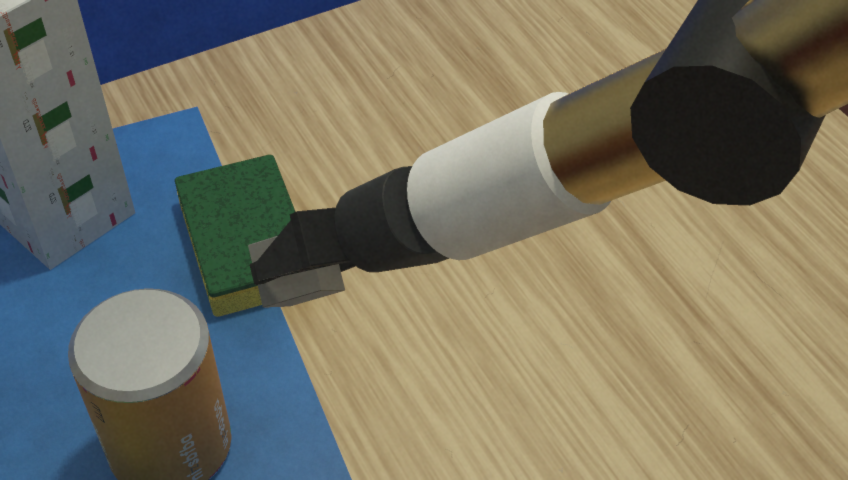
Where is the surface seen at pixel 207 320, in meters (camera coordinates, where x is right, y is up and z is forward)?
(-0.142, -0.053, 0.747)

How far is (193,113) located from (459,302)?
272 mm

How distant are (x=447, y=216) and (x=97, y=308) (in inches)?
10.16

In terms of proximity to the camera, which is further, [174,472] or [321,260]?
[174,472]

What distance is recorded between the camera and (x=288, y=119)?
874 mm

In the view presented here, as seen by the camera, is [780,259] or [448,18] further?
[448,18]

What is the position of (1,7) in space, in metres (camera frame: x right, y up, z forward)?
(-0.237, 0.130, 0.636)

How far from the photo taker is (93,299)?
758 millimetres

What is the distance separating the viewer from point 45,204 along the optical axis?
736 mm

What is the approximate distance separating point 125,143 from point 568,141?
53.3 cm

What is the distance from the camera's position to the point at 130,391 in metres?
0.58

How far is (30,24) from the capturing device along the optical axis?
25.61 inches

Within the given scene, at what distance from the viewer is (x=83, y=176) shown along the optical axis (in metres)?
0.75

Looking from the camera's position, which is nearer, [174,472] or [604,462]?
[174,472]

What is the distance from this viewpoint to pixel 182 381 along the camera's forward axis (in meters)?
0.59

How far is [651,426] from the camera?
698 mm

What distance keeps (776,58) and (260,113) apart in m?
0.59
